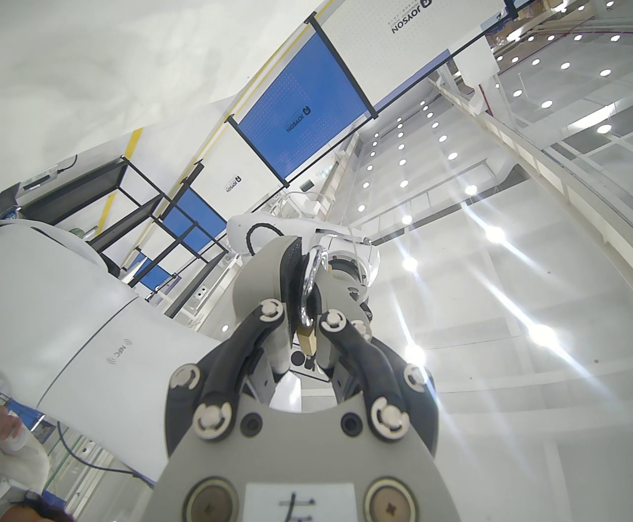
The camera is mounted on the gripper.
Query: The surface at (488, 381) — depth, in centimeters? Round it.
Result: 591 cm
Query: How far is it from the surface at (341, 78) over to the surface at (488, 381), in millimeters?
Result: 7546 mm
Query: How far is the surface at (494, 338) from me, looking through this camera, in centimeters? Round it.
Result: 631 cm
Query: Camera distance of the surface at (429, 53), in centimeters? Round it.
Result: 208 cm
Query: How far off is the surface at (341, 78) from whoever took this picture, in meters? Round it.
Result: 2.46 m
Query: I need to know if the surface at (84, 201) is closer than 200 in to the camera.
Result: yes
